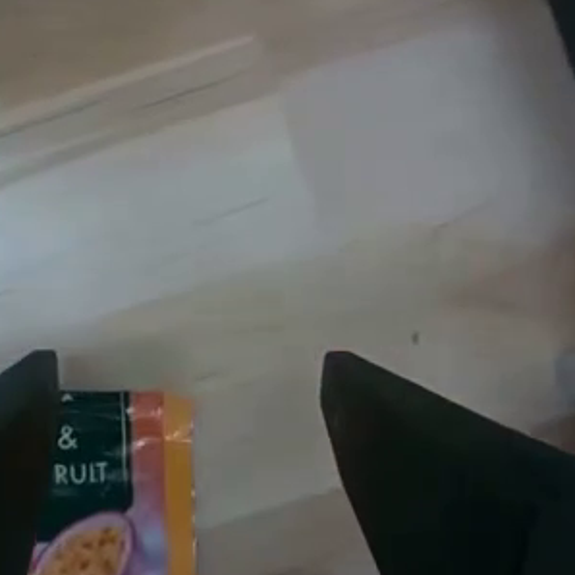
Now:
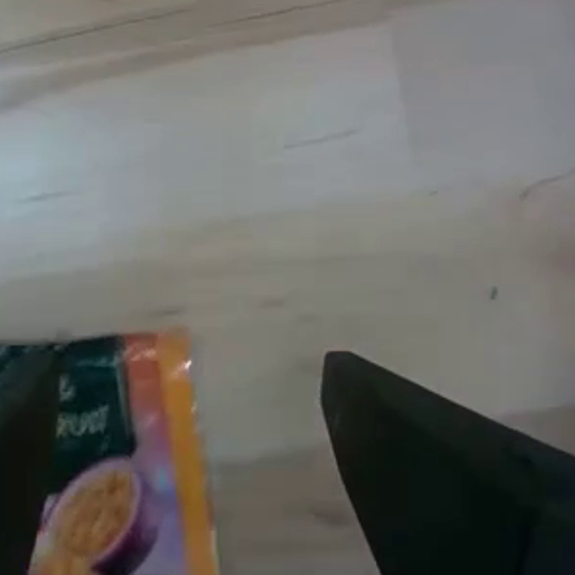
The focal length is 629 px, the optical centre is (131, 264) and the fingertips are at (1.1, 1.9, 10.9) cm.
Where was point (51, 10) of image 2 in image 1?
out of view
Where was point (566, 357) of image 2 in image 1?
[493, 389]
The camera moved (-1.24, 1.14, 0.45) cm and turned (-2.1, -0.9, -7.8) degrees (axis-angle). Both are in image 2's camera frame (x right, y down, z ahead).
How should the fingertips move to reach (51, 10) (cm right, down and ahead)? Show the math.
In image 1: out of view, so can't triangulate
Depth by eye ≈ 11.8 cm
Right of the camera = (x - centre x) × depth / focal length = (51 - 131) × 11.8 / 629 = -1.5 cm
Down from the camera = (y - centre y) × depth / focal length = (10 - 264) × 11.8 / 629 = -4.8 cm
From the fingertips = (right, down, depth) - fingertips = (-1.5, -4.8, 11.8) - (1.1, 1.9, 10.9) = (-2.6, -6.7, 0.9) cm
Between the fingers? no
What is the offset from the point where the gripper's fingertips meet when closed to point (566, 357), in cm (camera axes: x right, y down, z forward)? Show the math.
In image 1: (493, 389)
Lens distortion: small
With the camera's turn undone = (493, 389) rotated by (2.1, 0.9, 7.8) degrees = (484, 415)
Parallax in x = 484 - 566 = -82 px
Pixels from centre = 484 - 131 = 353 px
Depth = (focal length × move right - pixels from centre × move ahead) / parallax = (629 × (-1.24) - 353 × 0.45) / (-82) = (-779.96 - 158.85) / (-82) = -938.81 / (-82) = 11.4 cm
Right of the camera = (x - centre x) × depth / focal length = (566 - 131) × 11.4 / 629 = 7.9 cm
Down from the camera = (y - centre y) × depth / focal length = (357 - 264) × 11.4 / 629 = 1.7 cm
From the fingertips = (right, down, depth) - fingertips = (7.9, 1.7, 11.4) - (1.1, 1.9, 10.9) = (6.8, -0.2, 0.5) cm
Between the fingers? no
